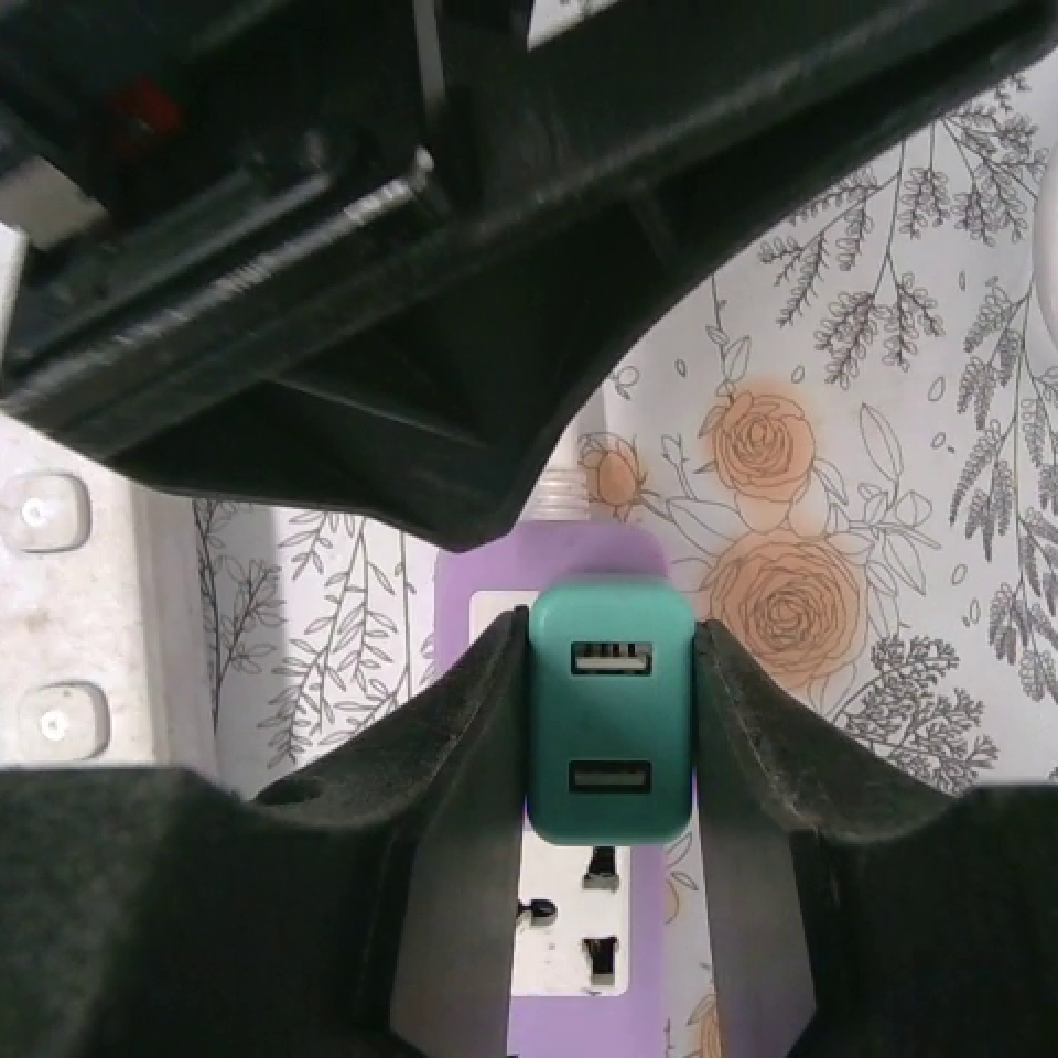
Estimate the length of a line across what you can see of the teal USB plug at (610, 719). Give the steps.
Physical span ~ 4.1 cm
Edges: (610, 578), (610, 845)
Span in the image = 845 - 578 = 267 px
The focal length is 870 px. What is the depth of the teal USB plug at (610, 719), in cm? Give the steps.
Depth = focal length * physical span / span in the image = 870 * 4.1 / 267 = 13.4 cm
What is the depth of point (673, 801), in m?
0.132
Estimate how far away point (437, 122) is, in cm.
7.3
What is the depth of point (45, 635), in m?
0.171
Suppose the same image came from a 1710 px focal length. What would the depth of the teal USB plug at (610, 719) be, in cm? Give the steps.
Depth = focal length * physical span / span in the image = 1710 * 4.1 / 267 = 26.3 cm
